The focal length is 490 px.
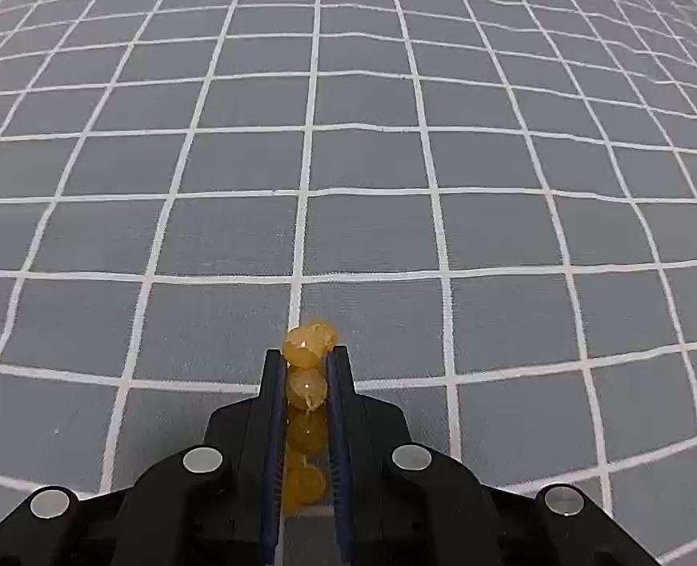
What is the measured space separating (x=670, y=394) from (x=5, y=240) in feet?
0.84

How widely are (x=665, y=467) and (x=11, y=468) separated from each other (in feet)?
0.69

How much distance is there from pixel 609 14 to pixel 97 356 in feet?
1.33

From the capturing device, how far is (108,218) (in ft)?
0.55

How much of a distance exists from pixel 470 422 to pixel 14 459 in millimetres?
139

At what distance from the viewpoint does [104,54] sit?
0.22 m

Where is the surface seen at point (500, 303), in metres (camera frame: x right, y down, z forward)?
(0.052, 0.007, 0.163)

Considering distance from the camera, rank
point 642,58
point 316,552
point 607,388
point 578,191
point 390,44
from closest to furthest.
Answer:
1. point 316,552
2. point 607,388
3. point 578,191
4. point 390,44
5. point 642,58

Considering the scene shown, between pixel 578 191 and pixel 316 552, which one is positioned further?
pixel 578 191

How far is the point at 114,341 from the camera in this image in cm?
14.2

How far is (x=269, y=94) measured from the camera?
209 mm

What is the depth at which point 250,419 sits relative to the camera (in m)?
0.09

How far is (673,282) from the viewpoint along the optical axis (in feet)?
0.57

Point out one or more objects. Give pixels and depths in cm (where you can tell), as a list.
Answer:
- yellow bead bracelet [306,383]
- grey checked bedspread [308,86]: 21.5 cm

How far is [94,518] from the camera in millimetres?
64

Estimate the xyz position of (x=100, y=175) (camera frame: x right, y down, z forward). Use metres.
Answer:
(-0.099, -0.042, 0.176)

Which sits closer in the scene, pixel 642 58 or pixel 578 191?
pixel 578 191

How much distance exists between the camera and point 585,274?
0.17 metres
